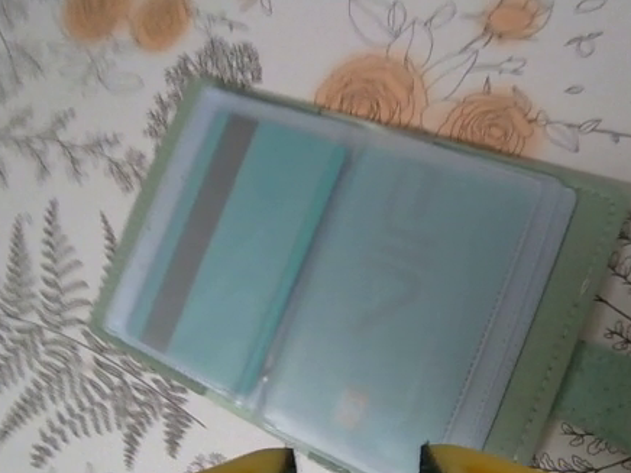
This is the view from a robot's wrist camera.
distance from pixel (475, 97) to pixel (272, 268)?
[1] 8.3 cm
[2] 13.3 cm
1
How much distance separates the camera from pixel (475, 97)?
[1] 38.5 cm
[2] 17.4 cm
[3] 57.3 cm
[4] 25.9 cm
2
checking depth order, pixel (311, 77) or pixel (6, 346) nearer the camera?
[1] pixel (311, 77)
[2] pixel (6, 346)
1
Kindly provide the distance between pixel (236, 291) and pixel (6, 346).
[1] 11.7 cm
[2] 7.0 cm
1
